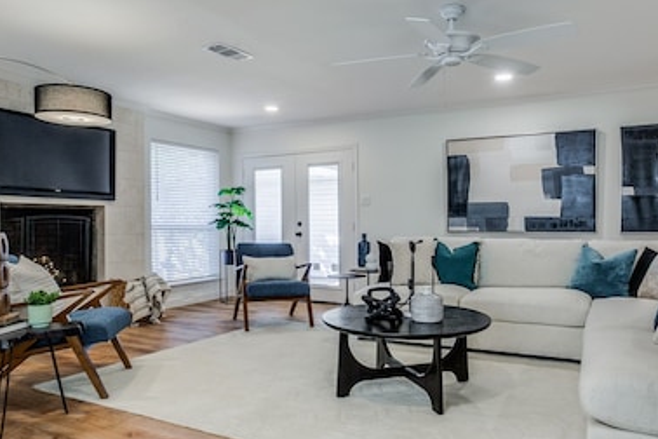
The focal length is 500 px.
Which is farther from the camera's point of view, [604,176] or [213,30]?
[604,176]

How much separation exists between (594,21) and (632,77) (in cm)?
166

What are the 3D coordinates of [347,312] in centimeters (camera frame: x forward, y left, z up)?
(339, -13, -63)

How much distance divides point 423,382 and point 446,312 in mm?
686

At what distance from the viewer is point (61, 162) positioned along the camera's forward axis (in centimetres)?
508

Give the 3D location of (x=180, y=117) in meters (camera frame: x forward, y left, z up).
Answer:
(6.59, 1.89, 1.30)

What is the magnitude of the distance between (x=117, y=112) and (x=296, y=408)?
4176 mm

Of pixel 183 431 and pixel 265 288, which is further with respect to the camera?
pixel 265 288

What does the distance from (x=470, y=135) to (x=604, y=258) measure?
2.12 meters

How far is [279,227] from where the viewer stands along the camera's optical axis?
23.3 feet

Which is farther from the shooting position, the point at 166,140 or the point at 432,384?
the point at 166,140

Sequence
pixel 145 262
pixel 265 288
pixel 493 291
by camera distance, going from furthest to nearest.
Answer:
pixel 145 262, pixel 265 288, pixel 493 291

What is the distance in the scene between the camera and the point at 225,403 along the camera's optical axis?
302 centimetres

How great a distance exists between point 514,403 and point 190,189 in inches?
201

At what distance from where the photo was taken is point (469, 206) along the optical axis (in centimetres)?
567

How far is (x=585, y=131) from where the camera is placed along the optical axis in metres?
5.06

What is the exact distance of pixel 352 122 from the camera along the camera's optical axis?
6549mm

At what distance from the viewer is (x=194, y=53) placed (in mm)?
4111

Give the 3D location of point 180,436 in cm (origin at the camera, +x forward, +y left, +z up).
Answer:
(259, 75, -111)

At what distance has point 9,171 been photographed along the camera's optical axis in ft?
15.3

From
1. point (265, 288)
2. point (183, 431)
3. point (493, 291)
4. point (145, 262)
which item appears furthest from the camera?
point (145, 262)

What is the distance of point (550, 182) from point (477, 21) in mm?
2496

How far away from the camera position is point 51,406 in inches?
120
